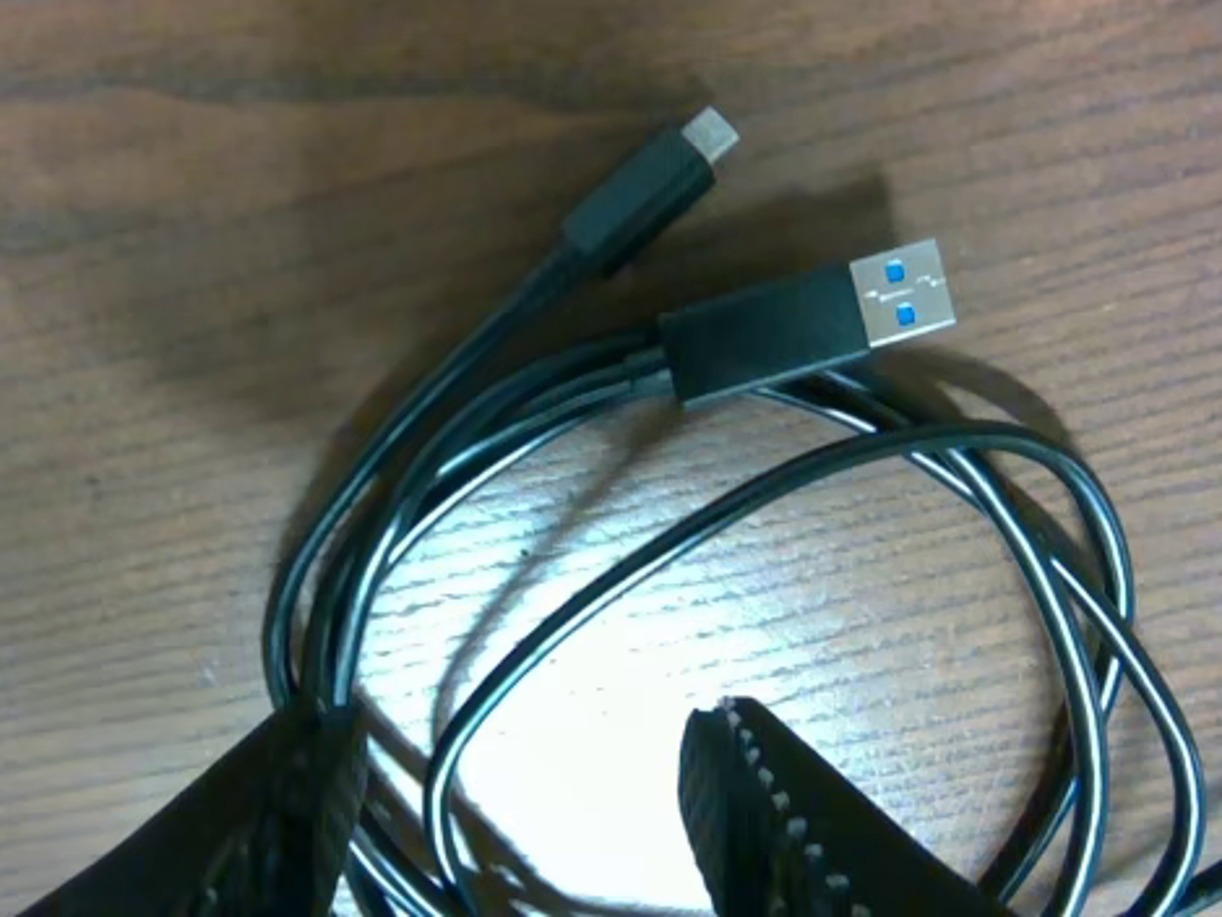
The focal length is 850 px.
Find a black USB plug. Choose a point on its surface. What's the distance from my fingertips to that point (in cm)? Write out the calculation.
Where the fingertips would meet: pixel (516, 748), depth: about 9.5 cm
Black USB plug: pixel (754, 339), depth: about 11.7 cm
Ahead = object depth - fingertip depth = 11.7 - 9.5 = 2.2 cm
Right of the fingertips: about 3.3 cm
Down from the fingertips: about -4.9 cm
Straight-line distance = sqrt(ahead^2 + right^2 + down^2) = sqrt(2.2^2 + 3.3^2 + (-4.9)^2) = 6.3 cm
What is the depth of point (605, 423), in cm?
13.3
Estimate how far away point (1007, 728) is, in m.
0.148
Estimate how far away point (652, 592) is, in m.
0.140
